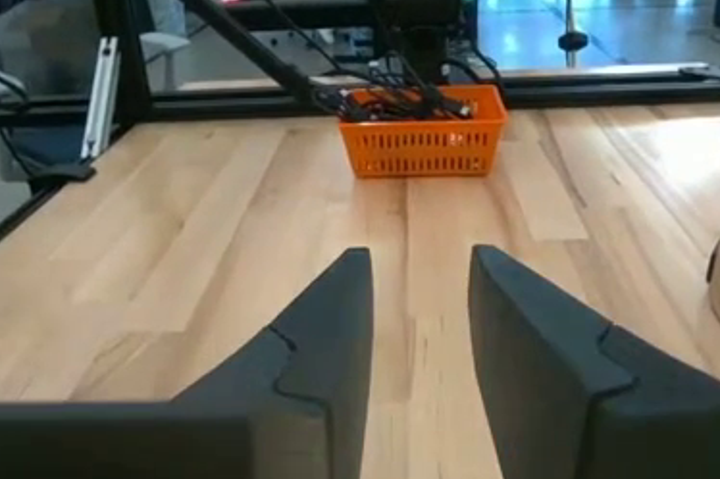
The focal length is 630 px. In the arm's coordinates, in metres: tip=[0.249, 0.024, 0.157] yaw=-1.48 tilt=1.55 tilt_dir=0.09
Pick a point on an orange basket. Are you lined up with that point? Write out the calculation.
Orange basket: at (416, 131)
Spot straight below the gripper: below the picture
Error right in the picture ≈ 0.030 m
Error up in the picture ≈ 0.427 m
Picture right, in the arm's axes = (cos(yaw), sin(yaw)) = (cos(-1.48), sin(-1.48)) = (0.091, -0.996)
Picture up, in the arm's axes = (-sin(yaw), cos(yaw)) = (0.996, 0.091)
Move = error right · picture right + error up · picture up = 0.030 · (0.091, -0.996) + 0.427 · (0.996, 0.091) = (0.428, 0.009) m
New position = tip + move = (0.249, 0.024) + (0.428, 0.009) = (0.677, 0.033) m
Distance to move = √(0.428² + 0.009²) = 0.428 m
Lined up (within 0.02 m)? 0.428 ≥ 0.02, so no
